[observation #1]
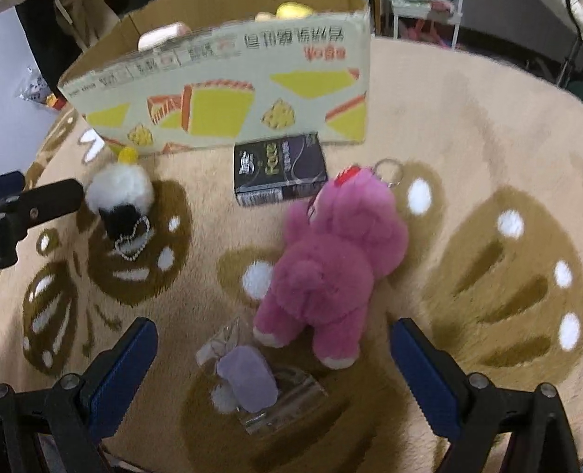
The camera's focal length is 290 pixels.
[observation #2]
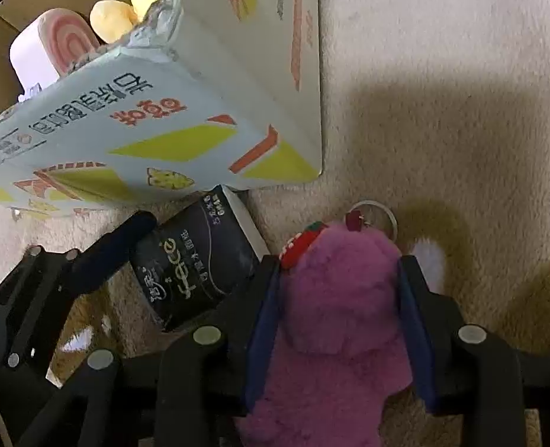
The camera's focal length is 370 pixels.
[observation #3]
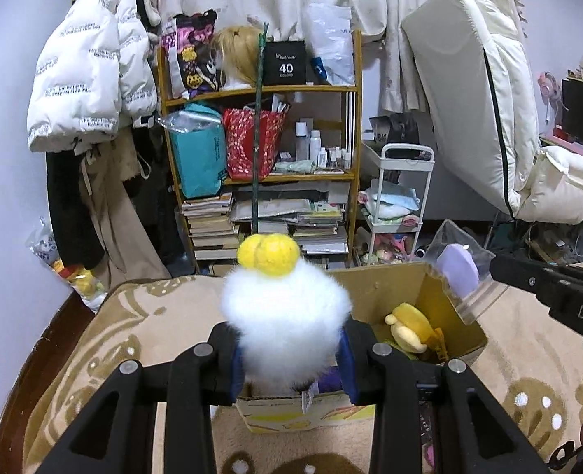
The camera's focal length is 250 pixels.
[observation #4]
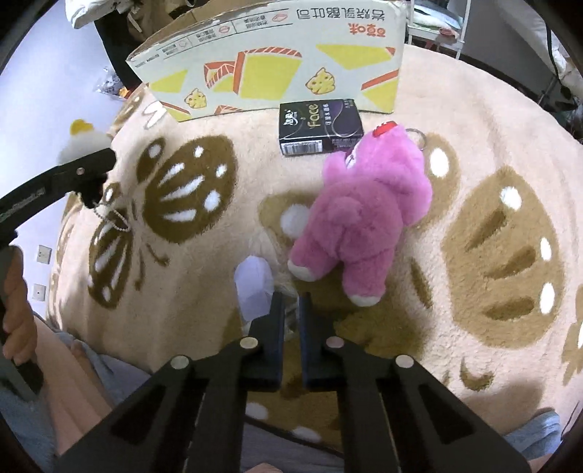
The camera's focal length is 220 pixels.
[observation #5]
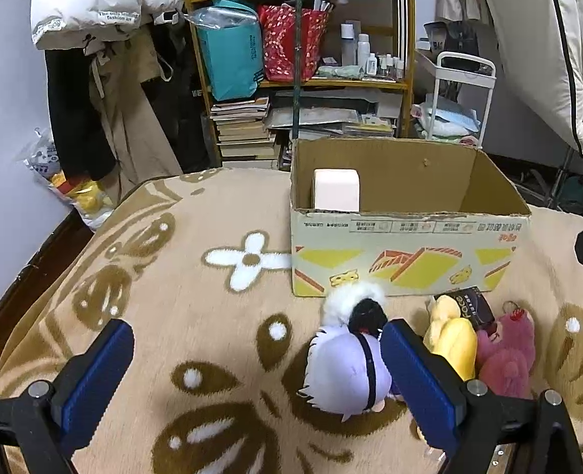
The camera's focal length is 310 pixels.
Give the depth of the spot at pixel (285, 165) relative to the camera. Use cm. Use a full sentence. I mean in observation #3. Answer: The spot at pixel (285, 165) appears at a camera distance of 93.0 centimetres.
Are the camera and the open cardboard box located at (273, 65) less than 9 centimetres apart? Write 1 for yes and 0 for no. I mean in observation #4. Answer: 0
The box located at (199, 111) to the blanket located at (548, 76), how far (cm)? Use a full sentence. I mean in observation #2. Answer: The actual distance between the box located at (199, 111) and the blanket located at (548, 76) is close to 14.8 centimetres.
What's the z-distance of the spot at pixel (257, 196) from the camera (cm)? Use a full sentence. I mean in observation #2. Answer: The camera is separated from the spot at pixel (257, 196) by 17.8 centimetres.
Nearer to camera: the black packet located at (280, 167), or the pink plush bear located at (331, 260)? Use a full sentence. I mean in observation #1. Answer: Between the black packet located at (280, 167) and the pink plush bear located at (331, 260), the lens is nearest to the pink plush bear.
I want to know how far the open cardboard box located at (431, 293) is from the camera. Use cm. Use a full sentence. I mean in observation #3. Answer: Along the camera's viewing axis, the open cardboard box located at (431, 293) is 29.2 centimetres out.
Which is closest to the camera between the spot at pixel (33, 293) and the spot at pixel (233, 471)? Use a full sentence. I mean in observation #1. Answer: Of the spot at pixel (33, 293) and the spot at pixel (233, 471), nearest the camera position is the spot at pixel (233, 471).
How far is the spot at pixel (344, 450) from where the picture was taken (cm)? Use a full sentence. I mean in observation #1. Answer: The picture puts the spot at pixel (344, 450) at a depth of 14.2 centimetres.
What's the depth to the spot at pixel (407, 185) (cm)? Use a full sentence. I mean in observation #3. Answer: The camera is separated from the spot at pixel (407, 185) by 107.3 centimetres.
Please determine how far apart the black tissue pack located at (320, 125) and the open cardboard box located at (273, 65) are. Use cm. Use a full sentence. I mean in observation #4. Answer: A straight line from the black tissue pack located at (320, 125) to the open cardboard box located at (273, 65) would be 6.6 centimetres long.
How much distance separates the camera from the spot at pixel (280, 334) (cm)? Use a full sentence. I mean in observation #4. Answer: The camera sees the spot at pixel (280, 334) at a depth of 8.9 centimetres.
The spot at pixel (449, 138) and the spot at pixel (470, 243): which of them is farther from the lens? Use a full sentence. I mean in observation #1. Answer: When the spot at pixel (449, 138) and the spot at pixel (470, 243) are compared by camera distance, the farther is the spot at pixel (449, 138).
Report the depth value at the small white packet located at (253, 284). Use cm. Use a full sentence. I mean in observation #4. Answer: The scene depth at the small white packet located at (253, 284) is 13.8 centimetres.
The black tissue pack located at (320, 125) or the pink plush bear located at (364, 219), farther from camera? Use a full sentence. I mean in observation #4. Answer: Of the black tissue pack located at (320, 125) and the pink plush bear located at (364, 219), the more distant from the viewpoint is the black tissue pack.
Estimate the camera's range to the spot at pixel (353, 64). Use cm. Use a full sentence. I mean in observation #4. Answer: Looking through the camera, the spot at pixel (353, 64) is about 12.5 centimetres away.
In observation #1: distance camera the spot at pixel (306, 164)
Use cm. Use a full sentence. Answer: The camera is separated from the spot at pixel (306, 164) by 19.3 centimetres.
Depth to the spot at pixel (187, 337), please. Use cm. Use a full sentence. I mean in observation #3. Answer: Looking through the camera, the spot at pixel (187, 337) is about 33.1 centimetres away.
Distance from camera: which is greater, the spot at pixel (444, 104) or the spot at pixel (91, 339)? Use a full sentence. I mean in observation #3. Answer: Given the spot at pixel (444, 104) and the spot at pixel (91, 339), the farther one from the lens is the spot at pixel (444, 104).
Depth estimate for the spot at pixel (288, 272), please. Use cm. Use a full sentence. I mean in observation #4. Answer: The distance from the camera to the spot at pixel (288, 272) is 15.6 centimetres.
